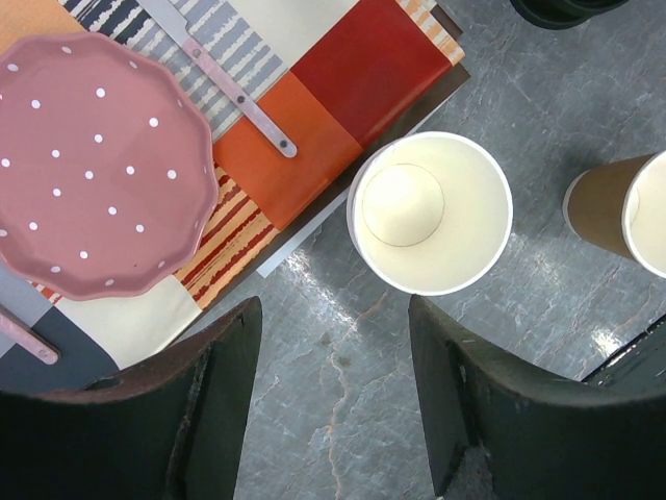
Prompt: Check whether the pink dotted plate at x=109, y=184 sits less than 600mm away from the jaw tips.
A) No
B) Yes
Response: B

